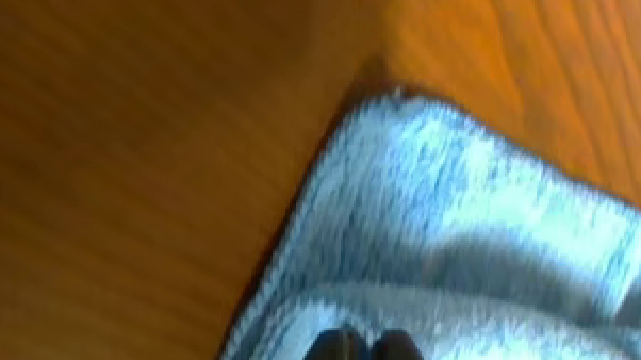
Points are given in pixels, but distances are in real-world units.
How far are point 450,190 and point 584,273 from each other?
9.9 centimetres

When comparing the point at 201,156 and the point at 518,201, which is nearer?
the point at 201,156

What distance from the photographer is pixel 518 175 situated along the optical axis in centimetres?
20.3

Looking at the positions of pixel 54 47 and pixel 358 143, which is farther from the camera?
pixel 358 143

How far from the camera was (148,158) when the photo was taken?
12.7 centimetres

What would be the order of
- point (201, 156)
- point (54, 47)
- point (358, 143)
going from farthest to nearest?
point (358, 143)
point (201, 156)
point (54, 47)

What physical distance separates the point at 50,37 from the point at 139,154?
1.03 inches

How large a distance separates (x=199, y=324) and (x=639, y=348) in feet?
0.640

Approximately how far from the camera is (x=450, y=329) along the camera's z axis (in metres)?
0.168

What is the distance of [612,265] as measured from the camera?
0.266m

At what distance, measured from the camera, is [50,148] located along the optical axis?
11.5 cm

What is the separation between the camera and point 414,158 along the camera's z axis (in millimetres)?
170

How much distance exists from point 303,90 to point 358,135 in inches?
0.74

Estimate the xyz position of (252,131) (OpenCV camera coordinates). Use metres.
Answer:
(-0.013, -0.010, 0.140)

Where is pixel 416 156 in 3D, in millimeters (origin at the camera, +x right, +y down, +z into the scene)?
(24, -6, 170)

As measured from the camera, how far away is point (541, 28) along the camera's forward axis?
196mm

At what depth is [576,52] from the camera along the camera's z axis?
0.700ft

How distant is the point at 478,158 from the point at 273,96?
0.070 metres

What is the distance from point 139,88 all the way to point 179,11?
0.050 feet

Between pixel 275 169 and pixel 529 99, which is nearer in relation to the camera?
pixel 275 169

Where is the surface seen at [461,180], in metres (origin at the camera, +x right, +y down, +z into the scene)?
(0.038, 0.000, 0.184)

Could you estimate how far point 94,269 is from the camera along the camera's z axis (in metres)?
0.127

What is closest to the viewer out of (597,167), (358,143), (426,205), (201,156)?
(201,156)
